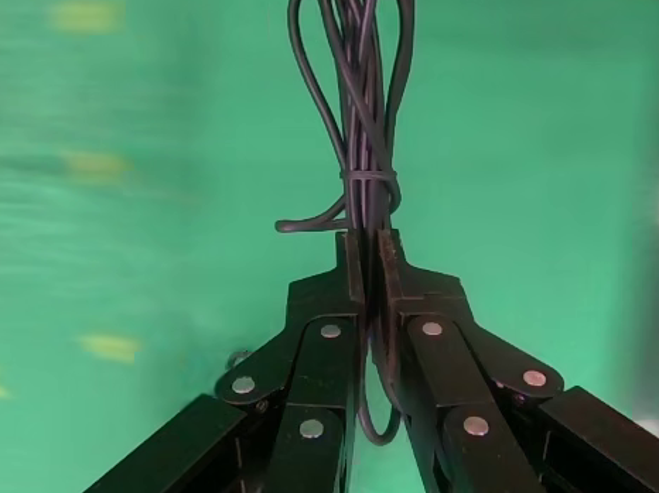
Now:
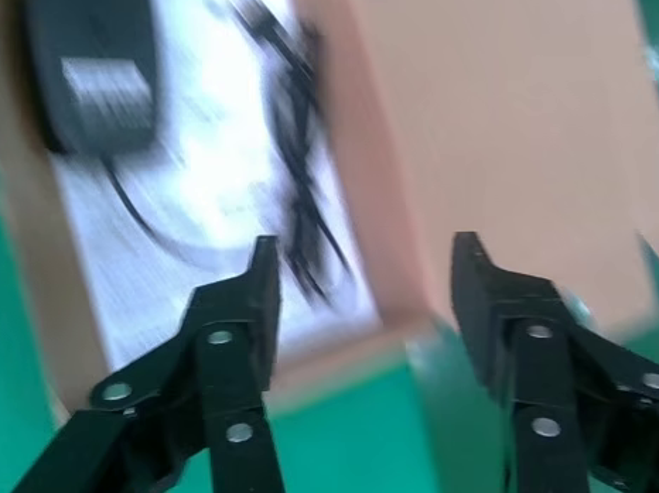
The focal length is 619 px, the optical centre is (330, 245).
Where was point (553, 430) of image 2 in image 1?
on the gripper
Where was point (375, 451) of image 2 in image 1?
[591, 151]
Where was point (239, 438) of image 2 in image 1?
on the gripper
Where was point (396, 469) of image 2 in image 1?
[601, 176]
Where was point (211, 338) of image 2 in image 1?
on the gripper
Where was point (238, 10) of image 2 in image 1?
out of view
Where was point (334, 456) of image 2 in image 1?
[559, 138]
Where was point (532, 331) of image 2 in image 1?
on the gripper
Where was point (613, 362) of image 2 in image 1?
on the gripper
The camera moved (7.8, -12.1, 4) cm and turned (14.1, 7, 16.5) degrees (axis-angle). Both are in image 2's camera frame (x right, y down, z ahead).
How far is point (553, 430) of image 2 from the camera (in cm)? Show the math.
In image 1: it moves with the camera, so can't triangulate
Depth by eye ≈ 9.1 cm
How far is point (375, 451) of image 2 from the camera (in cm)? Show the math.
In image 1: (591, 151)
Lens distortion: small
With the camera's turn undone = (591, 151) rotated by (-14.1, -7, -16.5) degrees = (489, 247)
Shift in y = 247 - 451 = -204 px
Pixels from centre = 247 - 245 = 2 px
Depth = (focal length · move down - pixels from centre · move ahead) / shift = (619 · (-12.1) - 2 · 4) / (-204) = (-7489.9 - 8) / (-204) = -7497.9 / (-204) = 36.8 cm
